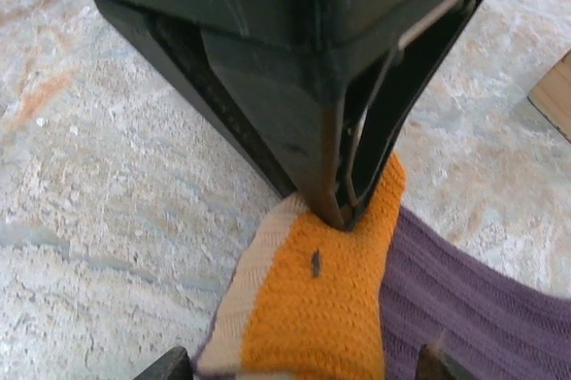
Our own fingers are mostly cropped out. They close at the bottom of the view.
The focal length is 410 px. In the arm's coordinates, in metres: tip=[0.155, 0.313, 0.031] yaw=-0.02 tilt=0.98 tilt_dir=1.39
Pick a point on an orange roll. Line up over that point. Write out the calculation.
Orange roll: at (317, 324)
Going straight down, the gripper lands at: (304, 368)
Offset right in the image ≈ 0.000 m
Offset up in the image ≈ 0.007 m
Image right, in the arm's axes = (cos(yaw), sin(yaw)) = (cos(-0.02), sin(-0.02)) = (1.000, -0.020)
Image up, in the arm's axes = (-sin(yaw), cos(yaw)) = (0.020, 1.000)
Move = offset right · image right + offset up · image up = 0.000 · (1.000, -0.020) + 0.007 · (0.020, 1.000) = (0.000, 0.007) m
Target = tip + move = (0.155, 0.313) + (0.000, 0.007) = (0.155, 0.320) m
Distance to move = √(0.000² + 0.007²) = 0.007 m
Lined up to begin with (within 0.02 m)? 0.007 < 0.02, so yes
